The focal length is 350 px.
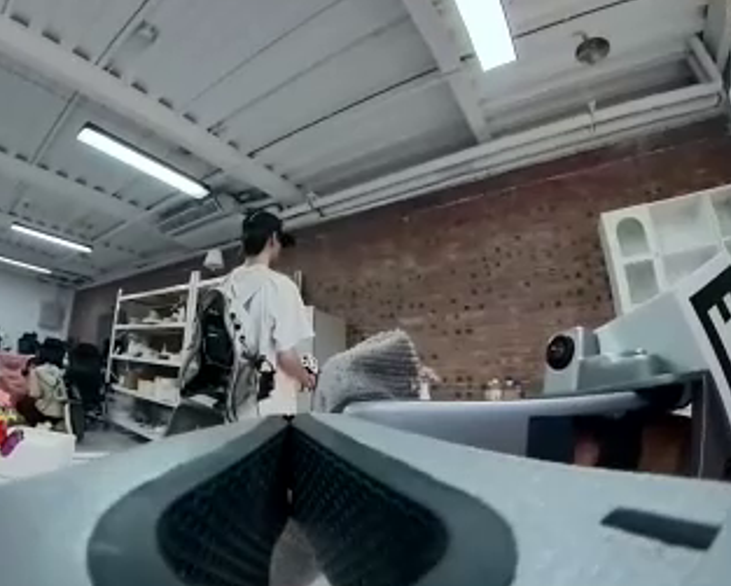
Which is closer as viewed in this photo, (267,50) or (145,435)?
(267,50)

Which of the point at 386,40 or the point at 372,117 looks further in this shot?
the point at 372,117

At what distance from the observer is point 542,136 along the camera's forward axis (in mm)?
2426

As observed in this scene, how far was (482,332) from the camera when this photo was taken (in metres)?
2.778

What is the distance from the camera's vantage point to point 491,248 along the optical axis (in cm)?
284.2

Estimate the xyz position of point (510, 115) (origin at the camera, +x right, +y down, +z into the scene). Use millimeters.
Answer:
(1235, -1396, 2663)

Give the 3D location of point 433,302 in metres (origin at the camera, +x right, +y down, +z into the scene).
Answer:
(0.563, 0.081, 3.001)

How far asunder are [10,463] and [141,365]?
4.420m

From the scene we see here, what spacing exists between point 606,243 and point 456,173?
1259 millimetres

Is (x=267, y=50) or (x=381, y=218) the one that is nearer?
(x=267, y=50)

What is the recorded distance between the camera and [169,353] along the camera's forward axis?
12.480ft

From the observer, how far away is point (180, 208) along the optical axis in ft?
12.389

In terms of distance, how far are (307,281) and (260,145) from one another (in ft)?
4.815

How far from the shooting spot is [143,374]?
3.932m

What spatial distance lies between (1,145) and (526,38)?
482.0 centimetres

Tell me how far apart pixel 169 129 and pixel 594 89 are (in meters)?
3.353

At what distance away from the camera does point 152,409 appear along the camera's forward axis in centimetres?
389.0

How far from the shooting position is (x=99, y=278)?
190.71 inches

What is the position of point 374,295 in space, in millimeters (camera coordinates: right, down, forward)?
(87, 23, 3269)

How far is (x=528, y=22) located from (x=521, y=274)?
1743 millimetres

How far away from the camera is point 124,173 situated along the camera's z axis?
10.159 feet
